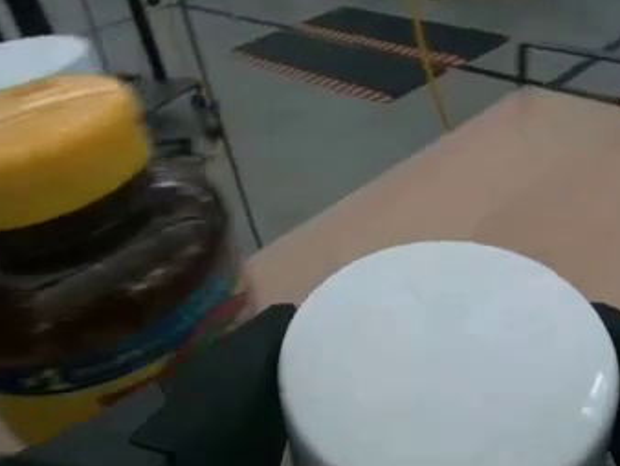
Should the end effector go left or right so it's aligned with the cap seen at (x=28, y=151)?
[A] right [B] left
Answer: [B] left
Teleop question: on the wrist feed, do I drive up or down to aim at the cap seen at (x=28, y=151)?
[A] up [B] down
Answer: [A] up
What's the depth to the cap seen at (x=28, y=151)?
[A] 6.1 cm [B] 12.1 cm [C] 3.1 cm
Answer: [B] 12.1 cm
